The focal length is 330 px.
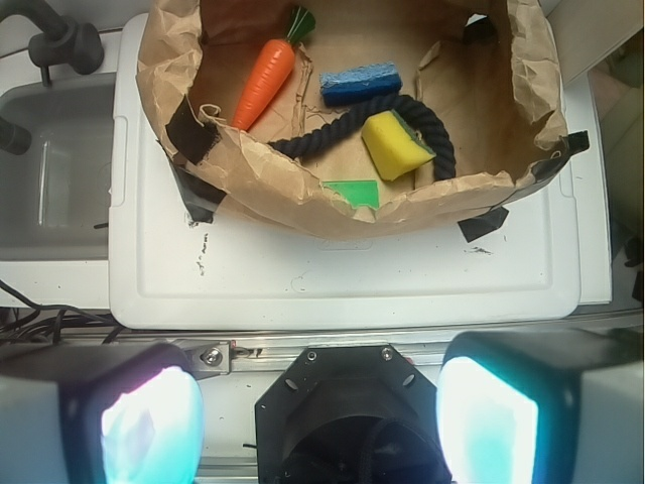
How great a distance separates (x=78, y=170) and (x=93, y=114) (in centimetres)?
6.2

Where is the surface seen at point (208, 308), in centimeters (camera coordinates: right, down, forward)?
(-8.6, 5.3, 28.9)

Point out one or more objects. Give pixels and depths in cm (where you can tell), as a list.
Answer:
- white plastic lid [353,272]: 28.6 cm
- grey sink [55,170]: 34.3 cm
- green sponge [353,192]

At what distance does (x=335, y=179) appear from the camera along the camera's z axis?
0.932 feet

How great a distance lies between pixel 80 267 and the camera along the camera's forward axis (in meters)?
0.310

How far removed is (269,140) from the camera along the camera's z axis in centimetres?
28.8

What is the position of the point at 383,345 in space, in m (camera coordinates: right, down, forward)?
(0.064, 0.082, 0.276)

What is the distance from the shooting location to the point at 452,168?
268 mm

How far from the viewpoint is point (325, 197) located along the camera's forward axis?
167 millimetres

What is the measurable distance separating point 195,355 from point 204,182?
0.163 metres

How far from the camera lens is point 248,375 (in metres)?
0.290

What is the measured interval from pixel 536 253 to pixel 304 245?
20.4 cm

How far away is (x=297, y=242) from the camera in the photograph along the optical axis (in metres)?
0.290

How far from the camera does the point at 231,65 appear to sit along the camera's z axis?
0.293m
